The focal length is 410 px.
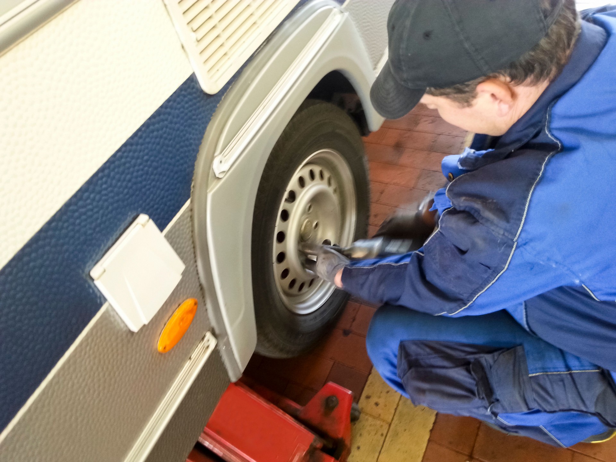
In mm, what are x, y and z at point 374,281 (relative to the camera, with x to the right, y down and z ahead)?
(183, 139, 1127)

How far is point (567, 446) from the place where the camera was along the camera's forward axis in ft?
3.75

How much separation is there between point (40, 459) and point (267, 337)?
67 cm

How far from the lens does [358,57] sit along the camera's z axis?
127cm

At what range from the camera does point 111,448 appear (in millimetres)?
733

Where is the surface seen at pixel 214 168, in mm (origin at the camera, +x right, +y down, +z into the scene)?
(-186, -124, 806)

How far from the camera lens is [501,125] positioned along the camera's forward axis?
0.87m

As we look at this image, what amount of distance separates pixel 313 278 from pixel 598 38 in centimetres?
100

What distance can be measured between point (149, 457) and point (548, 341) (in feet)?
3.20

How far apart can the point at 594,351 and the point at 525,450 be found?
1.96ft

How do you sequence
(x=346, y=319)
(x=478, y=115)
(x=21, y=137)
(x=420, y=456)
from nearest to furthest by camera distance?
(x=21, y=137)
(x=478, y=115)
(x=420, y=456)
(x=346, y=319)

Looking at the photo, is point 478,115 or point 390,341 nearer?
point 478,115

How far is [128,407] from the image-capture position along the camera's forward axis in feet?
2.46

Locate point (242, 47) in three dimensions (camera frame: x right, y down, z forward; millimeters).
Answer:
(-132, -370, 824)

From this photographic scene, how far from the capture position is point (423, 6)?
0.74 m

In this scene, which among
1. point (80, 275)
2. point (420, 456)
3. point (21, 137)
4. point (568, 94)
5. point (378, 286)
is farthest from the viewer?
point (420, 456)

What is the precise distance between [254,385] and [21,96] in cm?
127

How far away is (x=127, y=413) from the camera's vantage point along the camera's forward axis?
29.5 inches

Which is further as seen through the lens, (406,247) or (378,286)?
(406,247)

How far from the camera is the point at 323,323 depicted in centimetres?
154

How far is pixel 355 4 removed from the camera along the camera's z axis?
1218 mm

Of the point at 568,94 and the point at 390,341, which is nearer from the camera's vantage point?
the point at 568,94

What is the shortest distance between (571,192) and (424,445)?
40.9 inches
